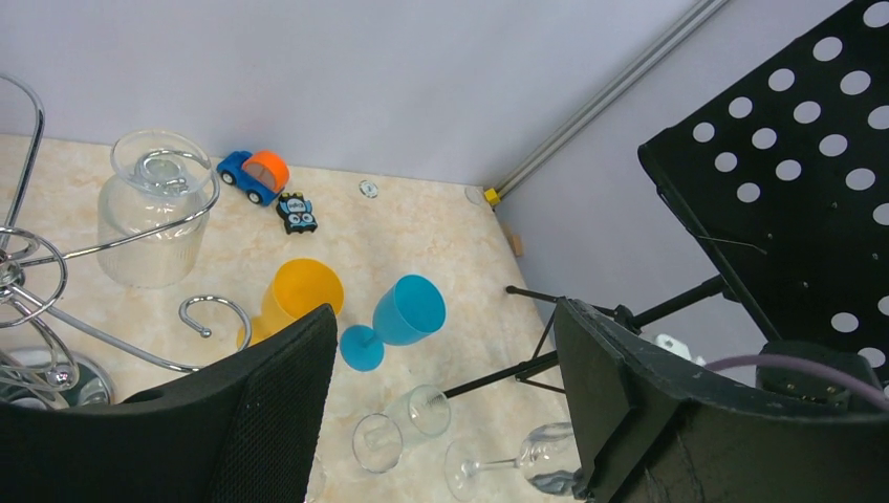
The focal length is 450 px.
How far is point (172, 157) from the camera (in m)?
0.299
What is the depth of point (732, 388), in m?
0.077
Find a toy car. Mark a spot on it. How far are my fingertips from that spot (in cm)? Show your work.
Where the fingertips would meet: pixel (451, 310), depth ≈ 14.9 cm
Toy car: pixel (254, 172), depth ≈ 68.9 cm
Ahead = object depth - fingertip depth = 68.9 - 14.9 = 54.0 cm
Right of the fingertips ≈ -30.2 cm
Down from the fingertips ≈ -14.0 cm
Total distance = √(ahead² + right² + down²) = √(54.0² + (-30.2)² + (-14.0)²) = 63.4 cm
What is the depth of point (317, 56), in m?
0.626
